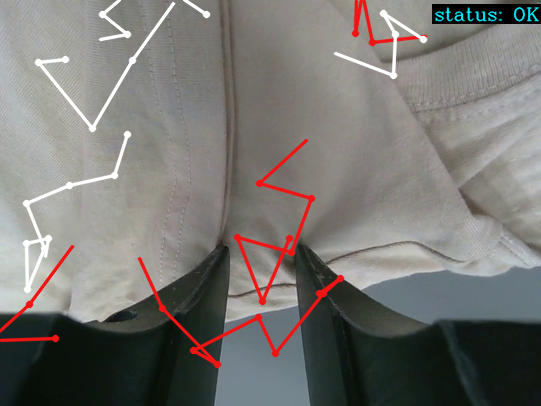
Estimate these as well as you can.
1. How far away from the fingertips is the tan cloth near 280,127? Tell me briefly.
5.7 cm, roughly.
